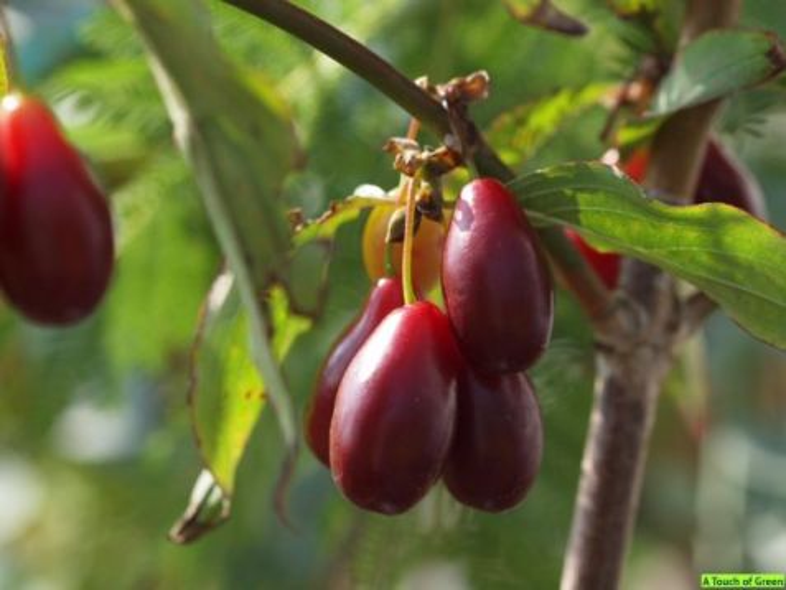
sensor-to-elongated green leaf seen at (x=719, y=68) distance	29.7 centimeters.
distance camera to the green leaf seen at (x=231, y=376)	29.3 centimeters.
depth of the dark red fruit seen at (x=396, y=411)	26.8 centimeters.
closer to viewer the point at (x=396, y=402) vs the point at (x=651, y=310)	The point at (x=396, y=402).
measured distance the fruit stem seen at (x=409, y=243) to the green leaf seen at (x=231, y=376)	3.0 centimeters.
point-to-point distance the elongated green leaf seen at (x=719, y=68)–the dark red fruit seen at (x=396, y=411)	6.3 centimeters.
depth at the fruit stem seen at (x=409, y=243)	27.9 centimeters.
